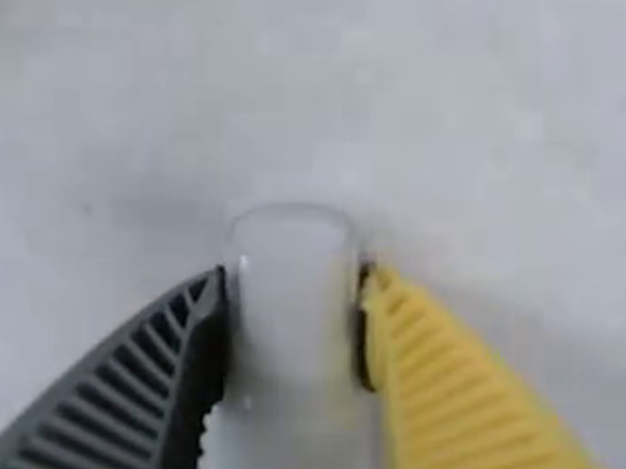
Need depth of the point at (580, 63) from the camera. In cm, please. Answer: That's 11.9 centimetres.
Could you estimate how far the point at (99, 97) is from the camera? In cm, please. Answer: It's roughly 13.0 centimetres from the lens.
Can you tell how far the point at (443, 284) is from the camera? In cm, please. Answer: The depth is 14.1 centimetres.
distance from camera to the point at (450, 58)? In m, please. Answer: Maybe 0.119 metres.
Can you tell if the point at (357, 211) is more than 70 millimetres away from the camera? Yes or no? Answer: Yes.
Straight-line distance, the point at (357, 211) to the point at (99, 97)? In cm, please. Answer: My estimate is 4.6 centimetres.
